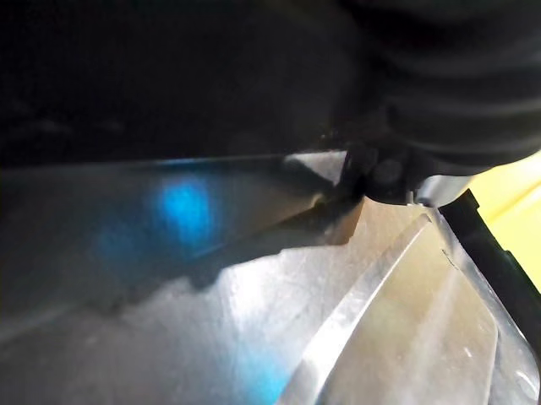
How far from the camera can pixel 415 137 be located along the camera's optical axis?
0.080 m

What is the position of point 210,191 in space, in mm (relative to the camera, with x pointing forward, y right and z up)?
(100, -26, 7)

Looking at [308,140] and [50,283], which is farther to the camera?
[308,140]

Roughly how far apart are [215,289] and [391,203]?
0.095 m

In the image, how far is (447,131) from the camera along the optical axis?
0.229ft

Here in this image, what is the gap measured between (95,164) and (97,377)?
0.060 metres

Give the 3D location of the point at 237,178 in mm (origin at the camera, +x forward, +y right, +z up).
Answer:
(106, -16, 13)

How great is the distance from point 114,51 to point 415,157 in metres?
0.095

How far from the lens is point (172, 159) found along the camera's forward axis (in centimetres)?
9.3

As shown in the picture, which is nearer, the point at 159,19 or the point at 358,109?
the point at 159,19

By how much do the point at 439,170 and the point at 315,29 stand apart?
5.7 cm

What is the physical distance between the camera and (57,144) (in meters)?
0.073

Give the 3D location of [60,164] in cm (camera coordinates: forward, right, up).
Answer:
(7.5, -6.4, 1.3)

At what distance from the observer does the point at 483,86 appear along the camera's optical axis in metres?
0.056

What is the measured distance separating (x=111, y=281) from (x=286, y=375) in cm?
6.8

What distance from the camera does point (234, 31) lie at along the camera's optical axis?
2.80 inches

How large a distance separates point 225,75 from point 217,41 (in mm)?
10

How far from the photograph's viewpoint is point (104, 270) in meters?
0.076

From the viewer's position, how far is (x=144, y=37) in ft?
0.224

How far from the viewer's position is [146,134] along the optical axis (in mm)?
85
